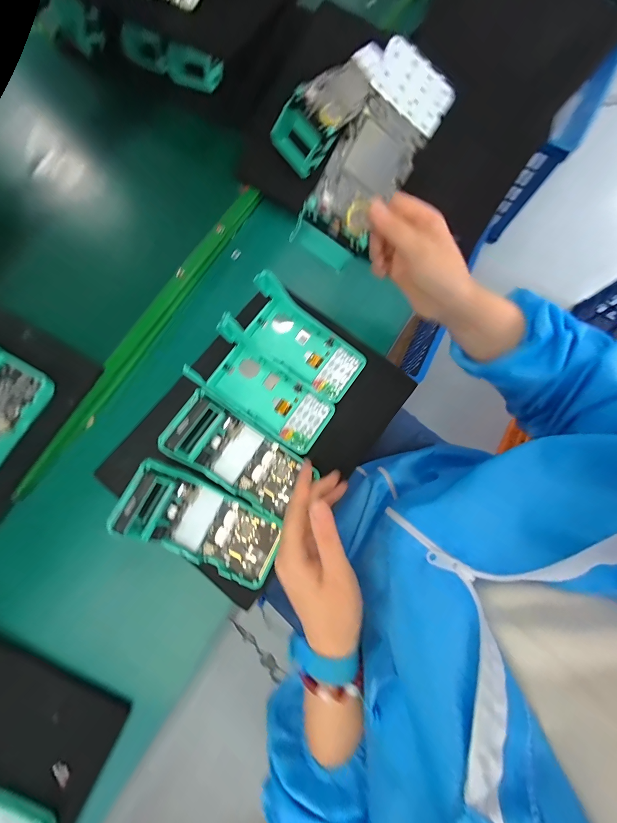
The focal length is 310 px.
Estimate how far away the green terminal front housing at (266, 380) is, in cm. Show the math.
Edge pixels: (217, 325), (328, 423)
Real size ≈ 17.9 cm
Size in the image = √((328 - 217)² + (423 - 325)²) = 148 px
Depth = focal length · real size / size in the image = 310 · 17.9 / 148 = 37.5 cm
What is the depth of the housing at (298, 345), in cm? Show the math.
Edge pixels: (254, 278), (360, 374)
Real size ≈ 17.6 cm
Size in the image = √((360 - 254)² + (374 - 278)²) = 143 px
Depth = focal length · real size / size in the image = 310 · 17.6 / 143 = 38.2 cm
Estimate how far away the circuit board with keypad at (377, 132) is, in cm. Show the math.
Edge pixels: (423, 55), (321, 230)
Real size ≈ 18.4 cm
Size in the image = √((423 - 321)² + (230 - 55)²) = 203 px
Depth = focal length · real size / size in the image = 310 · 18.4 / 203 = 28.1 cm
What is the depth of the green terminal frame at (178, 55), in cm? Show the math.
Edge pixels: (119, 38), (221, 81)
Real size ≈ 15.7 cm
Size in the image = √((221 - 119)² + (81 - 38)²) = 111 px
Depth = focal length · real size / size in the image = 310 · 15.7 / 111 = 43.8 cm
